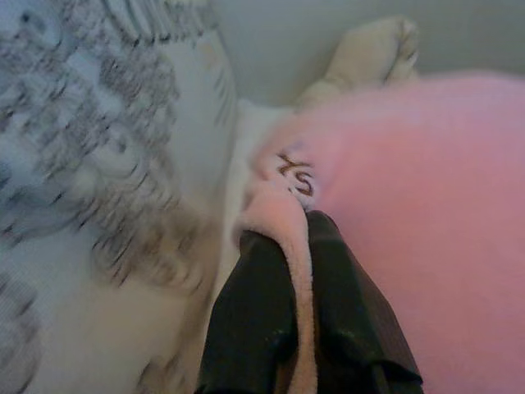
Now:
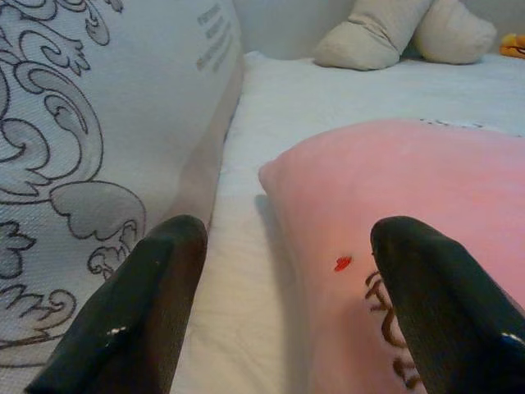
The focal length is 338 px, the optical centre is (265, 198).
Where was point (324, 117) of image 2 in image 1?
hidden
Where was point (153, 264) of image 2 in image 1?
on the gripper
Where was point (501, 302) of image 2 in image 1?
on the gripper
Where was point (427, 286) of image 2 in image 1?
on the gripper
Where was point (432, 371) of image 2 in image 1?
on the gripper
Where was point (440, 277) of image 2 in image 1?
on the gripper
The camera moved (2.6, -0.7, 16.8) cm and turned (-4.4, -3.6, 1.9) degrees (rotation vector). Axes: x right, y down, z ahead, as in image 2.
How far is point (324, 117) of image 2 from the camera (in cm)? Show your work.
In image 1: hidden, so can't triangulate
Depth ~ 62.1 cm
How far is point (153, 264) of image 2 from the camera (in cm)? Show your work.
In image 1: it moves with the camera, so can't triangulate
Depth ~ 7.0 cm
